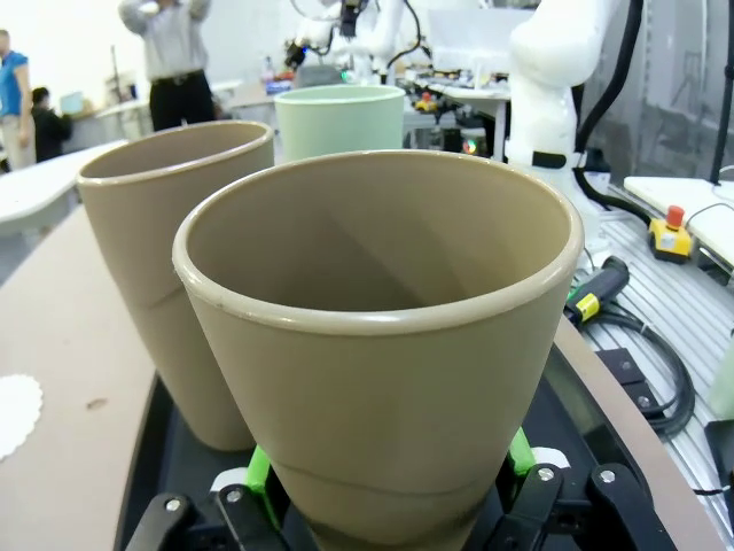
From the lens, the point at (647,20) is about 2.22 m away.
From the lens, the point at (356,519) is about 0.09 m away.
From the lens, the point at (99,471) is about 0.19 m away.
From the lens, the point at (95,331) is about 0.31 m away.
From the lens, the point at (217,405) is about 0.19 m away.
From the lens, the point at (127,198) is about 0.12 m away.
